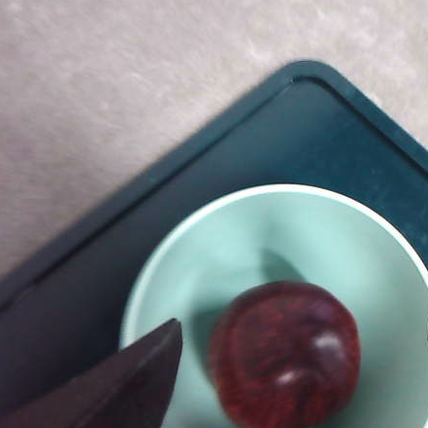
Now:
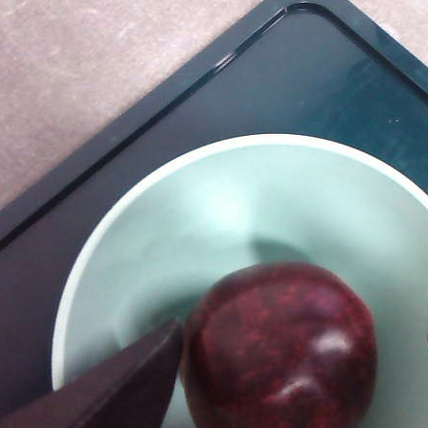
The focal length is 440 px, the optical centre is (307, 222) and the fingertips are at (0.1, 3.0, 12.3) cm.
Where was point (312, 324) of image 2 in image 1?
[313, 326]
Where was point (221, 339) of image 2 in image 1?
[247, 335]
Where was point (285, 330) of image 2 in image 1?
[294, 329]
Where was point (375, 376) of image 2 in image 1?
[359, 367]
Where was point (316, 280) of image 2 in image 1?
[315, 294]
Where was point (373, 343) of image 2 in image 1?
[357, 342]
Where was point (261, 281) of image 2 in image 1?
[275, 294]
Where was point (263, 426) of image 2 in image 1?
[276, 400]
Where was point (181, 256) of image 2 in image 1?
[208, 275]
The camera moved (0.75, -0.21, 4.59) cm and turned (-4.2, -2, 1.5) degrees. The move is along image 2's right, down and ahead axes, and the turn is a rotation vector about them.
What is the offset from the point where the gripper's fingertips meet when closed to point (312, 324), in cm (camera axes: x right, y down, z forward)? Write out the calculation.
Match in image 1: (313, 326)
Lens distortion: small
Without the rotation = (313, 326) rotated by (4.2, 2, -1.5) degrees = (330, 292)
Disparity in y = 292 - 324 = -32 px
Pixels from centre = 292 - 222 = 70 px
Depth = (focal length * move down - pixels from centre * move ahead) / disparity = (440 * (-0.21) - 70 * 4.59) / (-32) = (-92.4 - 321.3) / (-32) = -413.7 / (-32) = 12.9 cm
Right of the camera = (x - centre x) * depth / focal length = (312 - 307) * 12.9 / 440 = 0.1 cm
Down from the camera = (y - centre y) * depth / focal length = (324 - 222) * 12.9 / 440 = 3.0 cm
From the fingertips = (right, down, depth) - fingertips = (0.1, 3.0, 12.9) - (0.1, 3.0, 12.3) = (0.0, 0.0, 0.6) cm
Would the fingertips close on that exact spot? maybe
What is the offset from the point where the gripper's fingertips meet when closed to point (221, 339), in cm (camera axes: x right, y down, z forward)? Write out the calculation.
Match in image 1: (247, 335)
Lens distortion: small
Without the rotation = (247, 335) rotated by (4.2, 2, -1.5) degrees = (266, 302)
Disparity in x = 266 - 221 = 45 px
Pixels from centre = 266 - 307 = -41 px
Depth = (focal length * move right - pixels from centre * move ahead) / disparity = (440 * 0.75 - (-41) * 4.59) / 45 = (330 - (-188.19)) / 45 = 518.19 / 45 = 11.5 cm
Right of the camera = (x - centre x) * depth / focal length = (221 - 307) * 11.5 / 440 = -2.2 cm
Down from the camera = (y - centre y) * depth / focal length = (339 - 222) * 11.5 / 440 = 3.1 cm
From the fingertips = (right, down, depth) - fingertips = (-2.2, 3.1, 11.5) - (0.1, 3.0, 12.3) = (-2.3, 0.1, -0.8) cm
Would the fingertips close on that exact spot? maybe
